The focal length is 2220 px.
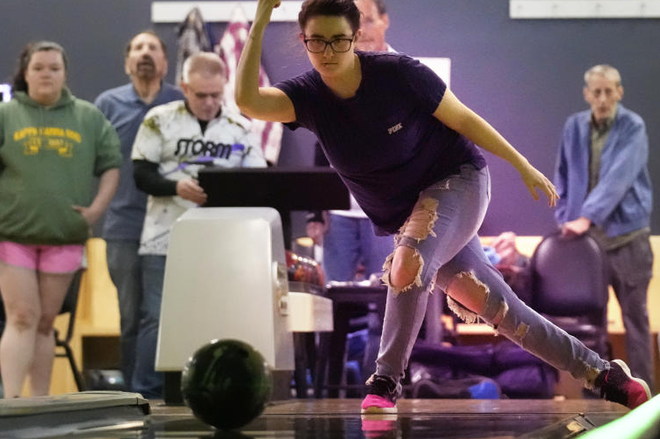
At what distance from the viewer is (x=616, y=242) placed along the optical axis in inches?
451

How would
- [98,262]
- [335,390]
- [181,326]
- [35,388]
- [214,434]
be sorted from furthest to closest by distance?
[98,262] → [335,390] → [35,388] → [181,326] → [214,434]

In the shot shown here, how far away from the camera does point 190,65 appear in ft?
30.7

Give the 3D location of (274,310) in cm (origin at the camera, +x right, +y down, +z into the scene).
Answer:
(-19, 31, 750)

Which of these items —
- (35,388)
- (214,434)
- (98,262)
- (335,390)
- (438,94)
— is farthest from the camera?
(98,262)

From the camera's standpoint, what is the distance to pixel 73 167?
9115mm

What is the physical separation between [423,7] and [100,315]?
326cm

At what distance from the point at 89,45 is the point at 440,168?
9.99 m

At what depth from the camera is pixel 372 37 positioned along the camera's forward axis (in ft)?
29.3

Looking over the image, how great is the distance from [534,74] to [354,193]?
943 cm

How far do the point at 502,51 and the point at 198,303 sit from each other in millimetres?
8189

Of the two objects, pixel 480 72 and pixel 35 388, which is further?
pixel 480 72

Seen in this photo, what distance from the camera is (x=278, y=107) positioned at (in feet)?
19.2

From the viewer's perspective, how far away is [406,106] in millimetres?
5886

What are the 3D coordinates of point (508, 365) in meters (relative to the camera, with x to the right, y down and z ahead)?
(0.81, 0.66, 10.07)

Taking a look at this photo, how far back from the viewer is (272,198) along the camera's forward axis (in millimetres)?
8290

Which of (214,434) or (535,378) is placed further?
(535,378)

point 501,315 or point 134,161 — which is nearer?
point 501,315

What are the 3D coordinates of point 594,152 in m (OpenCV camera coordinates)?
(1.39, -0.35, 11.69)

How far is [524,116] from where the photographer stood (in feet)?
50.5

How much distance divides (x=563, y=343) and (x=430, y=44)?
30.6 feet

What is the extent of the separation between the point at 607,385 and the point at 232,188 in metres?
2.30

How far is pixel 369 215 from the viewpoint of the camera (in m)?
6.32
